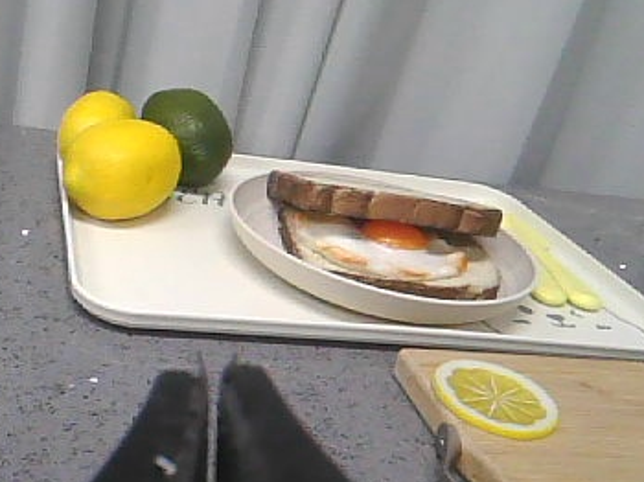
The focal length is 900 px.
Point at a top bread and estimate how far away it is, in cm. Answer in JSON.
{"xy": [438, 212], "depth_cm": 56.0}
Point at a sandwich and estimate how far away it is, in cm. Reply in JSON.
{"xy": [398, 240], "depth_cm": 56.0}
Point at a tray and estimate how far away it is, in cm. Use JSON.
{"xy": [164, 271], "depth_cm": 53.0}
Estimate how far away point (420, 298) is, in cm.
49.6
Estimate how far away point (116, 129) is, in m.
0.572
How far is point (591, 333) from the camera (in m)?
0.557
